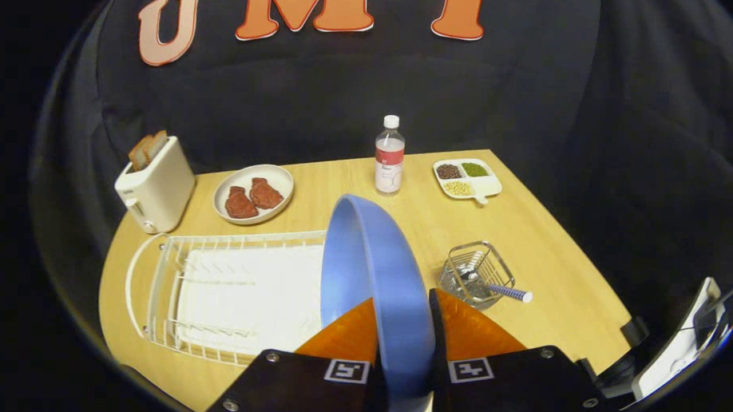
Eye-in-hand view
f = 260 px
**Question:** In terms of distance from the camera, does the point at (512, 235) exceed the point at (343, 366)?
**Answer:** Yes.

**Question:** The point at (520, 62) and the point at (343, 366): distance?
**Answer:** About 83.8 centimeters.

**Question:** Where along the depth axis is the point at (520, 62), counting from the camera?
**Answer:** About 54.6 centimeters.

